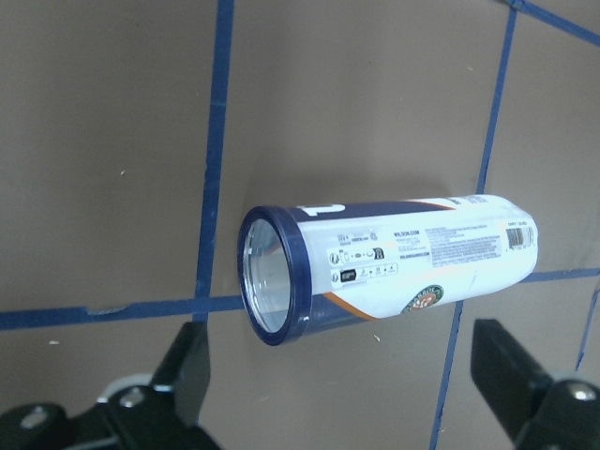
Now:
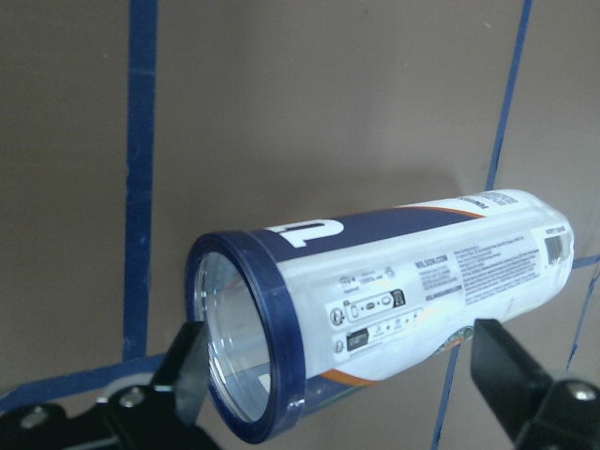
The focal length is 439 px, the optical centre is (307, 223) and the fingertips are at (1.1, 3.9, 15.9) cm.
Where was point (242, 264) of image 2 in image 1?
[275, 222]
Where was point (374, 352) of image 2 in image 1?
[360, 287]
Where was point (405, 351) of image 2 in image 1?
[385, 292]
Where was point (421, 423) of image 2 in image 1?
[424, 397]
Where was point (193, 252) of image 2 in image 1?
[244, 222]
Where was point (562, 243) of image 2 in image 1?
[523, 234]
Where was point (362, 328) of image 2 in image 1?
[351, 268]
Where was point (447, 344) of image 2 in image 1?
[421, 298]
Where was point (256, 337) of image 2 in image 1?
[282, 283]
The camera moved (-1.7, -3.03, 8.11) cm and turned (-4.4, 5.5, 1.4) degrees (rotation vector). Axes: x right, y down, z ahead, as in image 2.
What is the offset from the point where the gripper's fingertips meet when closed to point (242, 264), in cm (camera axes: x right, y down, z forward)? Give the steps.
Match in image 1: (275, 222)
Lens distortion: small
Without the rotation = (275, 222) rotated by (4.4, -5.5, -1.4) degrees = (232, 189)
Parallax in y = 189 - 264 = -75 px
Pixels from centre = 189 - 223 = -34 px
Depth = (focal length * move down - pixels from centre * move ahead) / parallax = (439 * (-3.03) - (-34) * 8.11) / (-75) = (-1330.17 - (-275.74)) / (-75) = -1054.43 / (-75) = 14.1 cm
Right of the camera = (x - centre x) * depth / focal length = (242 - 307) * 14.1 / 439 = -2.1 cm
Down from the camera = (y - centre y) * depth / focal length = (264 - 223) * 14.1 / 439 = 1.3 cm
Offset = (right, down, depth) - fingertips = (-2.1, 1.3, 14.1) - (1.1, 3.9, 15.9) = (-3.2, -2.6, -1.8) cm
Would closing now pinch that exact spot? no
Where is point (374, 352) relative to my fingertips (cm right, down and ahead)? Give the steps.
Match in image 1: (360, 287)
Lens distortion: small
Without the rotation = (360, 287) rotated by (4.4, -5.5, -1.4) degrees = (318, 252)
Parallax in y = 252 - 352 = -100 px
Pixels from centre = 252 - 223 = 29 px
Depth = (focal length * move down - pixels from centre * move ahead) / parallax = (439 * (-3.03) - 29 * 8.11) / (-100) = (-1330.17 - 235.19) / (-100) = -1565.36 / (-100) = 15.7 cm
Right of the camera = (x - centre x) * depth / focal length = (374 - 307) * 15.7 / 439 = 2.4 cm
Down from the camera = (y - centre y) * depth / focal length = (352 - 223) * 15.7 / 439 = 4.6 cm
Offset = (right, down, depth) - fingertips = (2.4, 4.6, 15.7) - (1.1, 3.9, 15.9) = (1.3, 0.7, -0.2) cm
Would closing now pinch that exact spot? yes
